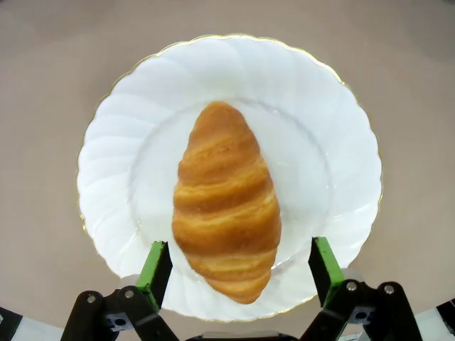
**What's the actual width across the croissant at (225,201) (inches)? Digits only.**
2.5

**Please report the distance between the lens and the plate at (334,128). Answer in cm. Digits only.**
15.5

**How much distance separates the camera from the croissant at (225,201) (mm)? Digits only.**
138

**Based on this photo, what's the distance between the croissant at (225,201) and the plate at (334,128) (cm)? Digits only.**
8.5

